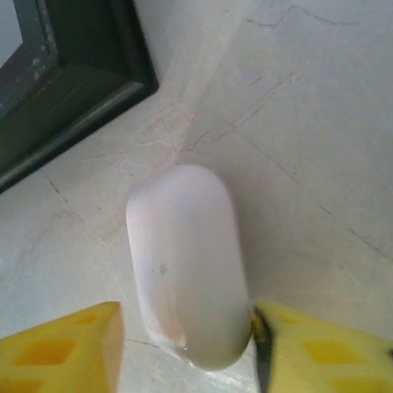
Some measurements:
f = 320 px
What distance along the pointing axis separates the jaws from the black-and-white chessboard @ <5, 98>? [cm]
4.4cm
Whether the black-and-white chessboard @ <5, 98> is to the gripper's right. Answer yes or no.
no
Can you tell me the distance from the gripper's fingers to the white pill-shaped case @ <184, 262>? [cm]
1.8cm
